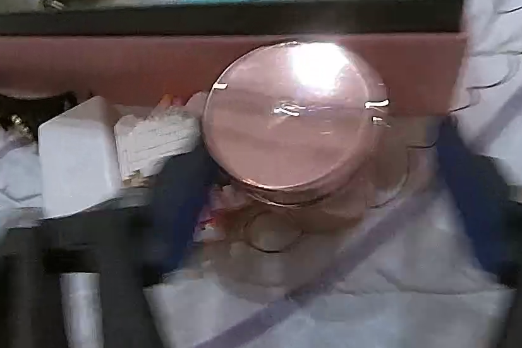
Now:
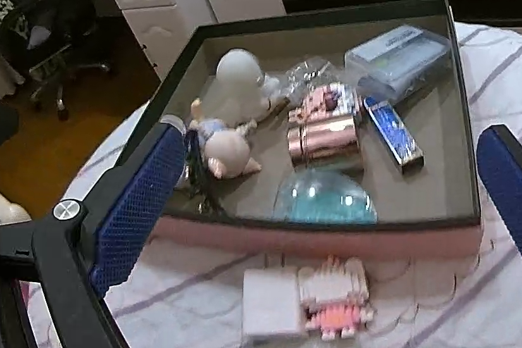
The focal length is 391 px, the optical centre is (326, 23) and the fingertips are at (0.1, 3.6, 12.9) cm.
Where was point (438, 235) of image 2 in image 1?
[382, 40]
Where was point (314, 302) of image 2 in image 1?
[138, 175]
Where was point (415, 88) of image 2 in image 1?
out of view
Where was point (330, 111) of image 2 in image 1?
out of view
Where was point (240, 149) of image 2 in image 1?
out of view
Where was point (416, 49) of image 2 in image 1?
out of view
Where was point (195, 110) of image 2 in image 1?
out of view
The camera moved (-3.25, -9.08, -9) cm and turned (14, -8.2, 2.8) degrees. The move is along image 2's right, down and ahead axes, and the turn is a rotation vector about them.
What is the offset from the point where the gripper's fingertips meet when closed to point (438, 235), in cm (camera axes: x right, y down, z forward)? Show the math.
Match in image 1: (382, 40)
Lens distortion: too large to triangulate
Depth ≈ 19.5 cm
Right of the camera ≈ 6.5 cm
Down from the camera ≈ 12.2 cm
Offset = (right, down, depth) − fingertips = (6.5, 12.2, 19.5) − (0.1, 3.6, 12.9) = (6.4, 8.6, 6.6) cm
If I closed now, would that point be between the fingertips? no
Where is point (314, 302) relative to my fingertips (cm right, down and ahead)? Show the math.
Match in image 1: (138, 175)
Lens distortion: too large to triangulate
Depth ≈ 19.5 cm
Right of the camera ≈ -0.7 cm
Down from the camera ≈ 17.1 cm
Offset = (right, down, depth) − fingertips = (-0.7, 17.1, 19.5) − (0.1, 3.6, 12.9) = (-0.8, 13.5, 6.6) cm
If I closed now, would that point be between the fingertips? no
